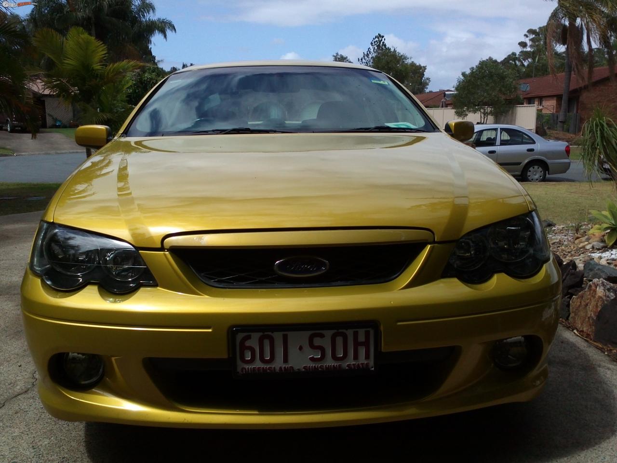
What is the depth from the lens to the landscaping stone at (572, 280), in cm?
381.6
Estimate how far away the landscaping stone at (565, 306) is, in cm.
373.0
